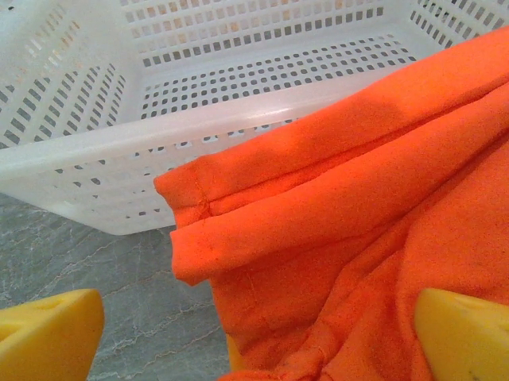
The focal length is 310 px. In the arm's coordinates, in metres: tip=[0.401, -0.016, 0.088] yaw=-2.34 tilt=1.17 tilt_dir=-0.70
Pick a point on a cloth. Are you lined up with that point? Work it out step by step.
Cloth: at (412, 156)
Going straight down, the gripper lands at: (275, 340)
Offset right in the image ≈ 0.051 m
Offset up in the image ≈ 0.035 m
Image right, in the arm's axes = (cos(yaw), sin(yaw)) = (cos(-2.34), sin(-2.34)) = (-0.696, -0.718)
Image up, in the arm's axes = (-sin(yaw), cos(yaw)) = (0.718, -0.696)
Move = offset right × image right + offset up × image up = 0.051 × (-0.696, -0.718) + 0.035 × (0.718, -0.696) = (-0.010, -0.061) m
Target = tip + move = (0.401, -0.016) + (-0.010, -0.061) = (0.391, -0.077) m
Distance to move = √((-0.010)² + (-0.061)²) = 0.062 m
Lined up (within 0.02 m)? 0.062 ≥ 0.02, so no
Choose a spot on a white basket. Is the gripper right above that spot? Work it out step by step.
White basket: at (91, 65)
Going straight down, the gripper lands at: (275, 340)
Offset right in the image ≈ -0.139 m
Offset up in the image ≈ 0.209 m
Image right, in the arm's axes = (cos(yaw), sin(yaw)) = (cos(-2.34), sin(-2.34)) = (-0.696, -0.718)
Image up, in the arm's axes = (-sin(yaw), cos(yaw)) = (0.718, -0.696)
Move = offset right × image right + offset up × image up = -0.139 × (-0.696, -0.718) + 0.209 × (0.718, -0.696) = (0.247, -0.046) m
Target = tip + move = (0.401, -0.016) + (0.247, -0.046) = (0.648, -0.062) m
Distance to move = √(0.247² + (-0.046)²) = 0.251 m
Lined up (within 0.02 m)? 0.251 ≥ 0.02, so no
